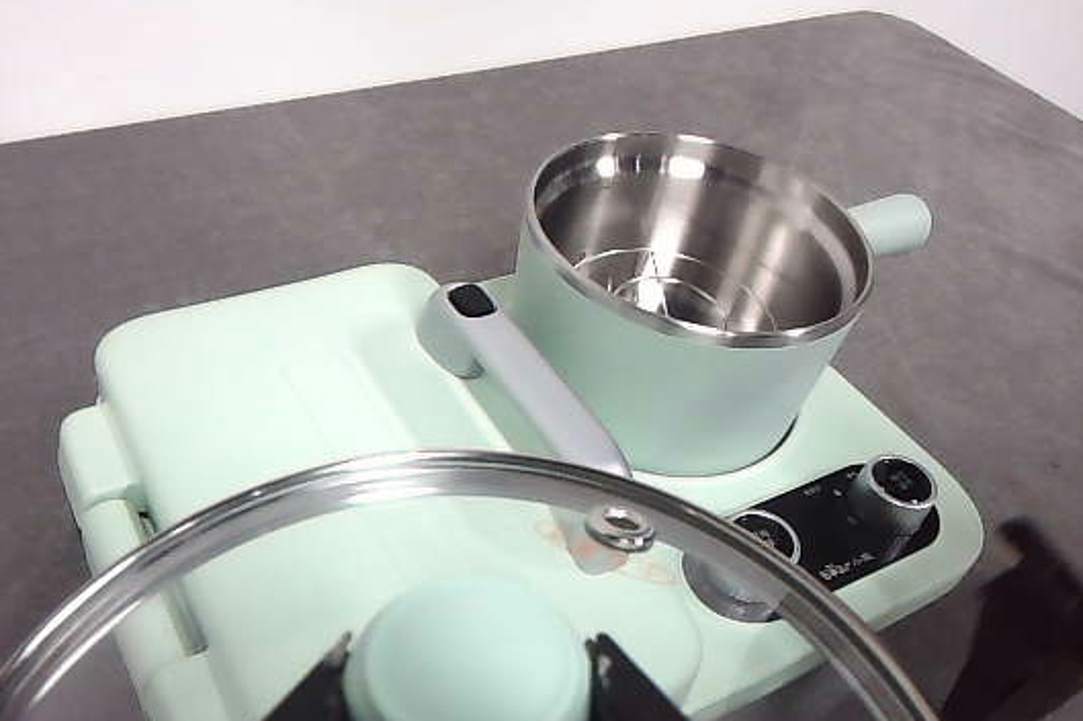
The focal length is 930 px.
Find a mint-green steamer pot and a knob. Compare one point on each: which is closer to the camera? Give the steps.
Mint-green steamer pot: pixel (692, 279), depth ≈ 48.4 cm
Knob: pixel (893, 490), depth ≈ 41.5 cm
Depths: 41.5 < 48.4
Answer: knob
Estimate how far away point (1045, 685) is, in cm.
44.2
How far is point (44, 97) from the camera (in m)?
0.638
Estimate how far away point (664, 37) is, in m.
0.882
